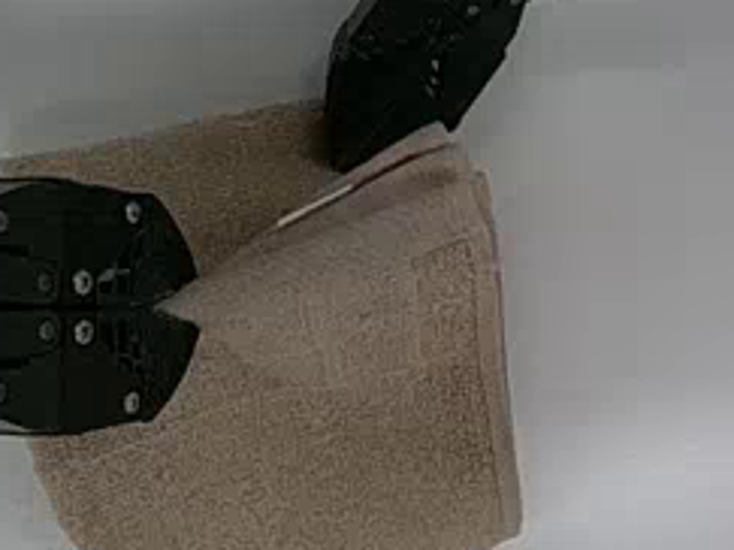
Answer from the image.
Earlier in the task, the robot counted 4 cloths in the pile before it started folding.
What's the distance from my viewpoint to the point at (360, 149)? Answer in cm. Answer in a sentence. The distance from the camera to the point at (360, 149) is 26.0 cm.
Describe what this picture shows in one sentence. Two black robot grippers are handling a brown cloth that is partly folded over on a pale, smooth surface.
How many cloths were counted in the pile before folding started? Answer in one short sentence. There were 4 cloths in the pile.
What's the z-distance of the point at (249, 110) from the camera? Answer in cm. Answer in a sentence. The point at (249, 110) sits 27.6 cm from the camera.
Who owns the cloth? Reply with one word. Unknown
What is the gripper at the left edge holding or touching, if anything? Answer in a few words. A brown cloth.
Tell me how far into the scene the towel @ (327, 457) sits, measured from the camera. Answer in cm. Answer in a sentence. In this image, the depth of the towel @ (327, 457) is roughly 26.9 cm.
